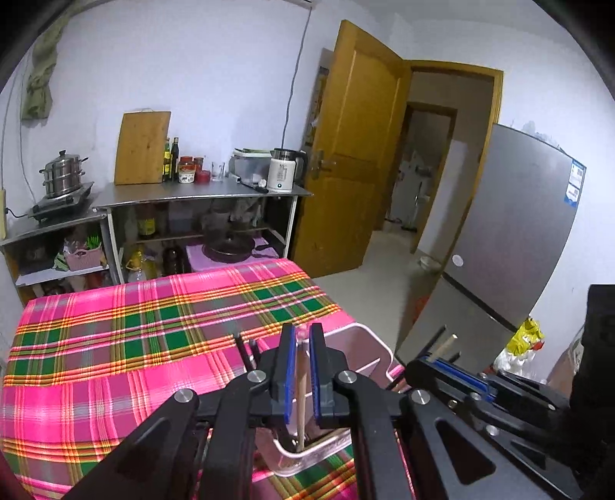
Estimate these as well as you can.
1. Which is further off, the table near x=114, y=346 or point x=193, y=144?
Point x=193, y=144
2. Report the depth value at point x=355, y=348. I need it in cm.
27.3 centimetres
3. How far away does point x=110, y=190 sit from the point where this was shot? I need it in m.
0.905 metres
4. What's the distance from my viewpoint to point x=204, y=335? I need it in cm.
36.9 centimetres
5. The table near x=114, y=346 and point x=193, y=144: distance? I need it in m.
1.336 metres
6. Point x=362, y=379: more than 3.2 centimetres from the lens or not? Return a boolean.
True
